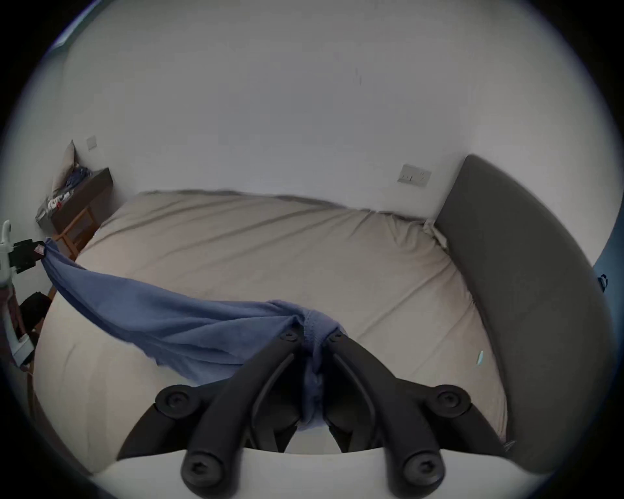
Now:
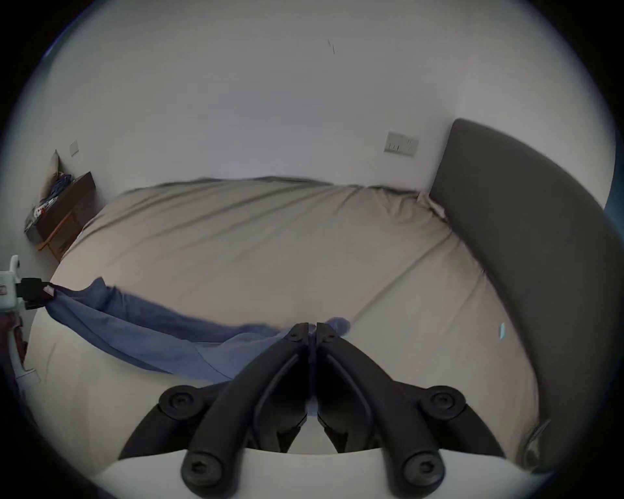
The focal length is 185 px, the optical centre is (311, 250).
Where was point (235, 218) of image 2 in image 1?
[259, 238]
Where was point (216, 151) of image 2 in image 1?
[240, 166]
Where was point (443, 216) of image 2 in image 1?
[444, 246]
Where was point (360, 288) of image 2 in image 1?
[364, 313]
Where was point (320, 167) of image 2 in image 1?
[337, 191]
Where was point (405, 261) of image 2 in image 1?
[404, 290]
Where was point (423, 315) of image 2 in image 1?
[413, 338]
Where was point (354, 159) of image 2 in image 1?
[369, 186]
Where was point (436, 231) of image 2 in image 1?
[437, 261]
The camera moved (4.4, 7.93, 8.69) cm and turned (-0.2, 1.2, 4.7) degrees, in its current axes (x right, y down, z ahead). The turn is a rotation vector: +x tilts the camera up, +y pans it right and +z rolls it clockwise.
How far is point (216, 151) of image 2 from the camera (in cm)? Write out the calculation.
Same point in image 1: (240, 166)
Lens distortion: too large to triangulate
Depth by eye: about 71.1 cm
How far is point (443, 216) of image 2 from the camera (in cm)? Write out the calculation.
Same point in image 1: (444, 246)
Lens distortion: too large to triangulate
Depth by eye: about 73.1 cm
